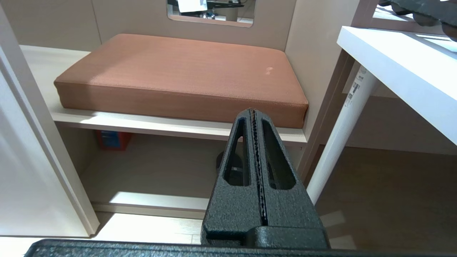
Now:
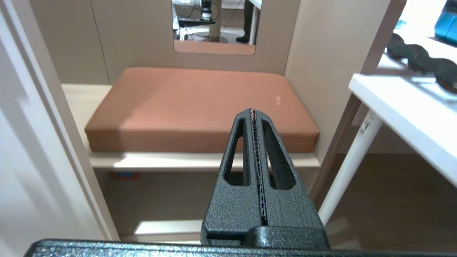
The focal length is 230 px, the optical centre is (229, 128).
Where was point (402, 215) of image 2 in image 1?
[409, 216]
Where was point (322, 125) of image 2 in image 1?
[312, 96]
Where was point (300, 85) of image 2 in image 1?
[297, 58]
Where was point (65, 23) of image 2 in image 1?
out of view
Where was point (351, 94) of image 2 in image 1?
[341, 52]
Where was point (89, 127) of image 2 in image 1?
[59, 80]
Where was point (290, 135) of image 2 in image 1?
[274, 104]
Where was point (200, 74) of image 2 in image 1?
[192, 44]
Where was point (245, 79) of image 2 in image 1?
[239, 51]
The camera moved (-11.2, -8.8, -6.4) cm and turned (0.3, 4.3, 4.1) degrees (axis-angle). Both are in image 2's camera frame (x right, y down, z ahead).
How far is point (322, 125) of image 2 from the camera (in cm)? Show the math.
Match in image 1: (312, 96)
Lens distortion: small
With the camera's turn undone = (312, 96) rotated by (-0.3, -4.3, -4.1) degrees = (291, 93)
Shift in y = 93 − 125 = -32 px
Pixels from centre = 93 − 128 = -35 px
Depth = (focal length × move down − pixels from centre × move ahead) ÷ shift = (230 × (-8.8) − (-35) × (-6.4)) ÷ (-32) = (-2024 − 224) ÷ (-32) = -2248 ÷ (-32) = 70.2 cm
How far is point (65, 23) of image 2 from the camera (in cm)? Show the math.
Match in image 1: out of view, so can't triangulate
Depth ≈ 85.1 cm
